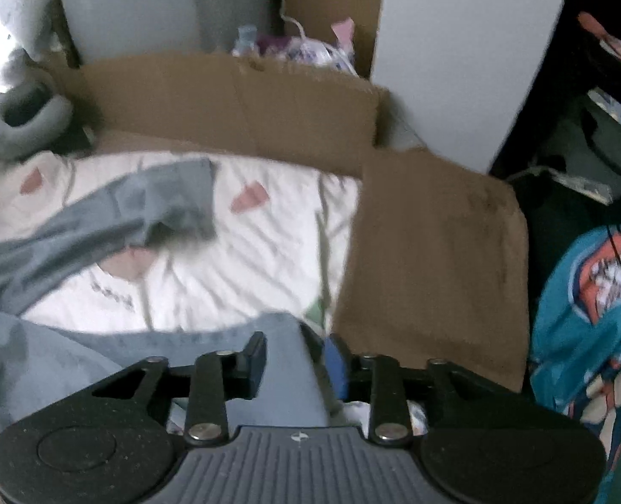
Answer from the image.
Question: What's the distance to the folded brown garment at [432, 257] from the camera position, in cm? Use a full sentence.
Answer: Relative to the camera, the folded brown garment at [432, 257] sits at a depth of 36.9cm.

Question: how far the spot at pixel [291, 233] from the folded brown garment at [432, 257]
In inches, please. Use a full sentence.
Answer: The direct distance between the spot at pixel [291, 233] and the folded brown garment at [432, 257] works out to 9.0in.

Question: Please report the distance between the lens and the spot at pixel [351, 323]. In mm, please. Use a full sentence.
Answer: Seen from the camera, the spot at pixel [351, 323] lies at a depth of 338mm.

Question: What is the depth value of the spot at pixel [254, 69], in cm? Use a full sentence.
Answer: From where the picture was taken, the spot at pixel [254, 69] is about 44.5cm away.

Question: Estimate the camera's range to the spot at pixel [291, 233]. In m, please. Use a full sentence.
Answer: In this image, the depth of the spot at pixel [291, 233] is roughly 0.504m.

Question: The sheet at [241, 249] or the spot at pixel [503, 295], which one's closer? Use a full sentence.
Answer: In this photo, of the spot at pixel [503, 295] and the sheet at [241, 249], the one closer to the camera is the spot at pixel [503, 295].

